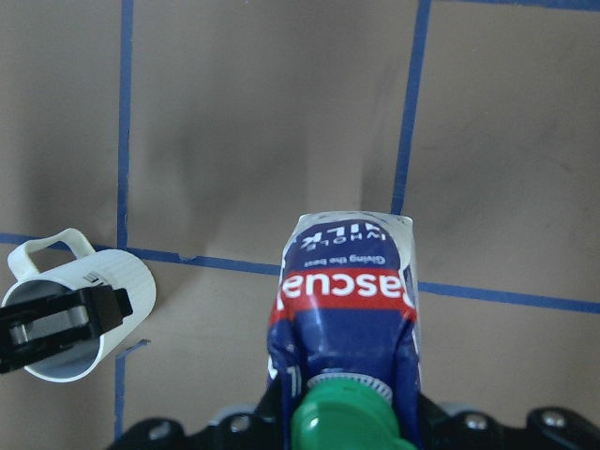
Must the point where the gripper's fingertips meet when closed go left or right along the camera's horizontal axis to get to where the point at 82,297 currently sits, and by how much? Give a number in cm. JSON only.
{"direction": "left", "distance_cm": 13.3}

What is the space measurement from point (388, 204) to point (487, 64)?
135 mm

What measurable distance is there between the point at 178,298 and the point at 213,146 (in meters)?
0.145

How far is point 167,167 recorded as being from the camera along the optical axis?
1.259ft

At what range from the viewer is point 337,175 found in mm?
370

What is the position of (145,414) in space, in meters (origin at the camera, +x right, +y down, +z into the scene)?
(-0.160, 0.193, 0.432)

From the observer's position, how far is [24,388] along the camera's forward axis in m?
0.440

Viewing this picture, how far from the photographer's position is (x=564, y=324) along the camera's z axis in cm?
37.4

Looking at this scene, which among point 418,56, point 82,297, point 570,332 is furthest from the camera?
point 570,332

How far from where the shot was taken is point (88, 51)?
37.1cm

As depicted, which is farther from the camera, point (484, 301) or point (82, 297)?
point (484, 301)

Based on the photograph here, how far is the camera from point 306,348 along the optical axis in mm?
131

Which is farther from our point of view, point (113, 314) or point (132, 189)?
point (132, 189)

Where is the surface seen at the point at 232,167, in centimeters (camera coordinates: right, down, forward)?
(-6.4, -4.8, 37.8)

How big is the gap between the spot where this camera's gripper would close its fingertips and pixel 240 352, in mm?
267

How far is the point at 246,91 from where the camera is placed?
36.5 centimetres

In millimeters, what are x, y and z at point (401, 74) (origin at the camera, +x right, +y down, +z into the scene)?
(78, -119, 350)

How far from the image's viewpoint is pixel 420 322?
0.386 metres

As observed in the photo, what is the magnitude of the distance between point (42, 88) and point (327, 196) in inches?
10.60

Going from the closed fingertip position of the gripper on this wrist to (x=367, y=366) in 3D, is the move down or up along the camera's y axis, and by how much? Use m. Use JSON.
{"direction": "up", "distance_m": 0.018}

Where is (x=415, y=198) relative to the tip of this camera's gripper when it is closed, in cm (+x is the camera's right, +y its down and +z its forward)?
(8.2, -8.0, 20.7)

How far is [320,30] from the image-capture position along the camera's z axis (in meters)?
0.350

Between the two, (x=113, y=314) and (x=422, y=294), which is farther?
(x=422, y=294)

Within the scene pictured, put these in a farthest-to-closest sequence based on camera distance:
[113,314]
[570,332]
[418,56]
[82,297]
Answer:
1. [570,332]
2. [418,56]
3. [113,314]
4. [82,297]

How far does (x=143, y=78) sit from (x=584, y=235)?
0.394 m

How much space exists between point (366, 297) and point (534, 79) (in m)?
0.297

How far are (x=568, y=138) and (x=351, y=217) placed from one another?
261 millimetres
